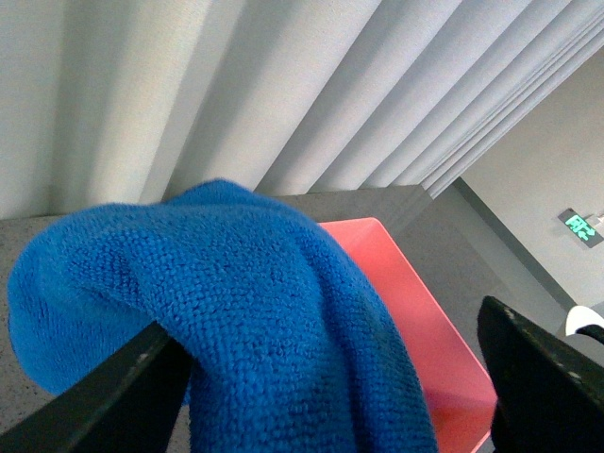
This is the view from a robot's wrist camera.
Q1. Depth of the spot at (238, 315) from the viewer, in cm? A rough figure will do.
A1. 8 centimetres.

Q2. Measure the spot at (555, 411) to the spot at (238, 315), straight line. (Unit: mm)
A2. 67 millimetres.

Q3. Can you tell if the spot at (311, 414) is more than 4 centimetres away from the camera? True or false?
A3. True.

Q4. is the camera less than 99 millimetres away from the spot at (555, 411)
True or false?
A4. True.

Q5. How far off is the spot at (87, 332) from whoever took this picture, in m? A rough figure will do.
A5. 0.11 metres.

